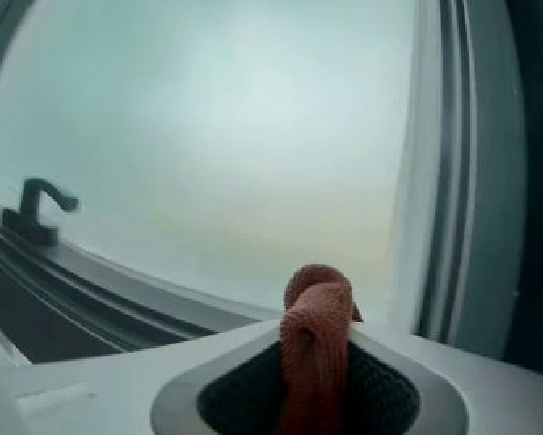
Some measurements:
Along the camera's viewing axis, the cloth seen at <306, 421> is 3.2 inches out.
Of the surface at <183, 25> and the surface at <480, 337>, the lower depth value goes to the surface at <480, 337>.
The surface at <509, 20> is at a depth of 3.0 inches.
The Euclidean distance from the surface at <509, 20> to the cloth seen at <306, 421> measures 9.3 inches.
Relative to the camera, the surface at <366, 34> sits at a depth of 7.1 inches.
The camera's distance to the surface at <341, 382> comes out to 3.1 inches.
